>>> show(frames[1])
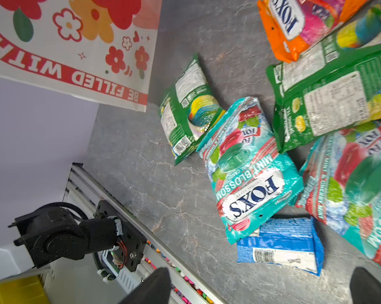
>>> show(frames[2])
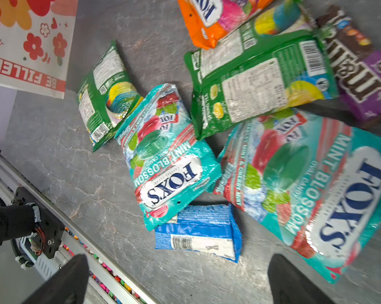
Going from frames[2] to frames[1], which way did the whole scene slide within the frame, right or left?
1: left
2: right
2
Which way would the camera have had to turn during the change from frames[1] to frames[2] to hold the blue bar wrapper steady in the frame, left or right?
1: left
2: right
1
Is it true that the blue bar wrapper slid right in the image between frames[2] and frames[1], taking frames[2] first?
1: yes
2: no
1
